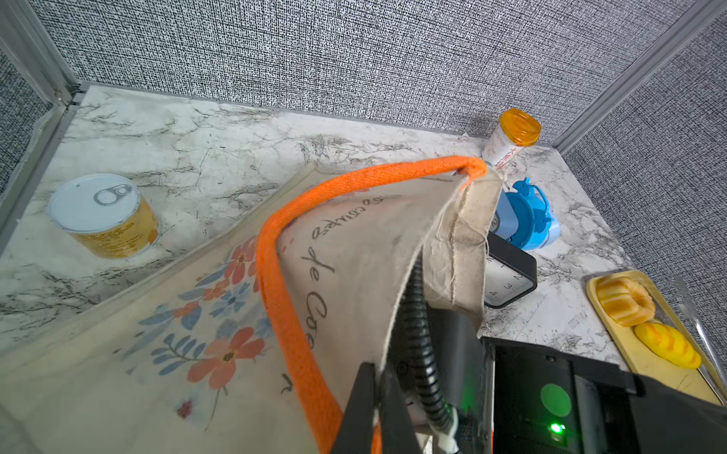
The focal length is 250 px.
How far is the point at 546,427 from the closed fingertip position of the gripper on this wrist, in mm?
107

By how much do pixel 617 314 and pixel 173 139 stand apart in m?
0.841

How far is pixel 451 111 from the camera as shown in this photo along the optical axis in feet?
2.091

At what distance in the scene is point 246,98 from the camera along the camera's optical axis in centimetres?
50.6

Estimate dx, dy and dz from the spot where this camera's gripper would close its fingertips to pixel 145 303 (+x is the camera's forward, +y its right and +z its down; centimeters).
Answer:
(18.9, -25.4, 2.5)

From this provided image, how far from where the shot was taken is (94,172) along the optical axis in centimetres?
34.6

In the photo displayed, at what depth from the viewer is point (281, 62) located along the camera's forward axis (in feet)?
1.549

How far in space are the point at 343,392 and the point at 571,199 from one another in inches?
31.12

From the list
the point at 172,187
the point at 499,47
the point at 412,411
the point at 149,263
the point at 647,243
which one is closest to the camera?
the point at 412,411

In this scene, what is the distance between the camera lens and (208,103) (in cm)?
46.0

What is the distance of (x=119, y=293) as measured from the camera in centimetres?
28.5

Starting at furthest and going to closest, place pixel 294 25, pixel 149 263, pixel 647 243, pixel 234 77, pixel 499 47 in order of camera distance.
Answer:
1. pixel 647 243
2. pixel 499 47
3. pixel 234 77
4. pixel 294 25
5. pixel 149 263

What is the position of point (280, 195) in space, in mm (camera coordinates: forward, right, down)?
(408, -146, -55)

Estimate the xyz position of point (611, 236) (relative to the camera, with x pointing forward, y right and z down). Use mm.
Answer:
(636, 601, 11)

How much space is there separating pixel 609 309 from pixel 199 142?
2.621ft

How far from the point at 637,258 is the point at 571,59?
493 millimetres

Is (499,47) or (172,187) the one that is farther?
(499,47)

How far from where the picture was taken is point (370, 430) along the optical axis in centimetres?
6.4

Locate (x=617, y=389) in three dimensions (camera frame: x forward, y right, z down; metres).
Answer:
(0.136, 0.132, 0.079)

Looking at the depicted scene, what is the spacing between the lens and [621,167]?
2.206ft

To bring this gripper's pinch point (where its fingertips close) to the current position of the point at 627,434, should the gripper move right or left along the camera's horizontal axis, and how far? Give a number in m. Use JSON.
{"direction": "right", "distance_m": 0.128}

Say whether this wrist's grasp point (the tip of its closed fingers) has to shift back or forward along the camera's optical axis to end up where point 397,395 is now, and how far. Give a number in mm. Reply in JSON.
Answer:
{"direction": "back", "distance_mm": 20}

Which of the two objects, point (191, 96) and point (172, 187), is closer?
point (172, 187)

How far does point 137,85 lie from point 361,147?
410mm

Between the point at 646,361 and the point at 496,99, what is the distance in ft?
1.953

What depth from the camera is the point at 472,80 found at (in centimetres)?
58.3

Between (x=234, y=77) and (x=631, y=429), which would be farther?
(x=234, y=77)
